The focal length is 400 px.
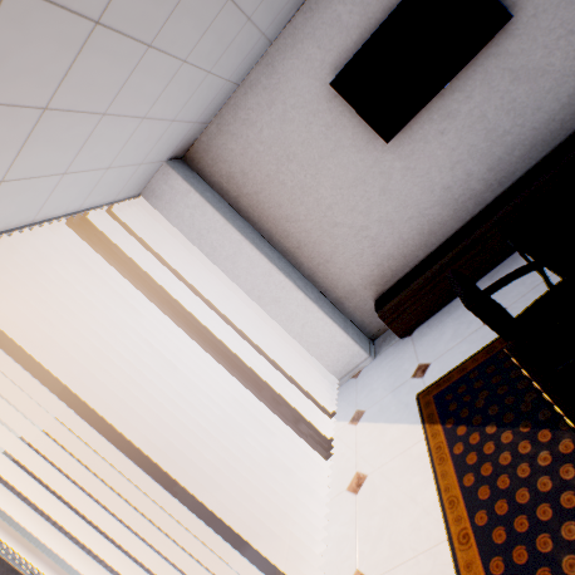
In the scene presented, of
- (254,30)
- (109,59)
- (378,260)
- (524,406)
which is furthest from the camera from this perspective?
(378,260)

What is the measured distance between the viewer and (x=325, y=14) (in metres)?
3.65

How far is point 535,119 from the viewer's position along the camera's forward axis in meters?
3.69

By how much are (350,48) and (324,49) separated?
0.25m

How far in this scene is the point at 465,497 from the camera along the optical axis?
7.39 feet

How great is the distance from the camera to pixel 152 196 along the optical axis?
4139mm

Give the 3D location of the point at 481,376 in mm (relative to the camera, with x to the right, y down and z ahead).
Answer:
(1350, 608, 2848)

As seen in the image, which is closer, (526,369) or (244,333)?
(526,369)

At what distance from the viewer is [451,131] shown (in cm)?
384

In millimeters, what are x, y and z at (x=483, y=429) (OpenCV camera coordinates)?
(1185, 852, 2486)

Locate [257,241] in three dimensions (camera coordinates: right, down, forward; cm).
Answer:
(-32, -50, 429)

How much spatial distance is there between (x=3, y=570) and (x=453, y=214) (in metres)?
4.18

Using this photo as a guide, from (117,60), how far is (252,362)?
3.19 m

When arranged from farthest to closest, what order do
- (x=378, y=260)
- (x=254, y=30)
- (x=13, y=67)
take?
(x=378, y=260), (x=254, y=30), (x=13, y=67)

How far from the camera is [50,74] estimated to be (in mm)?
1805

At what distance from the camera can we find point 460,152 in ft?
12.8

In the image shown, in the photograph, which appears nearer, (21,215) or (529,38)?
(21,215)

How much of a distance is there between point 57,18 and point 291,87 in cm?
269

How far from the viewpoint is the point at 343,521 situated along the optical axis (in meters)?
2.91

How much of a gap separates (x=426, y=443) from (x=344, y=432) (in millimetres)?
1087

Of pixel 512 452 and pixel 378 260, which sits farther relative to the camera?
pixel 378 260

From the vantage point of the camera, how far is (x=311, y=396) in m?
4.68

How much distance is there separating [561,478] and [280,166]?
343 centimetres
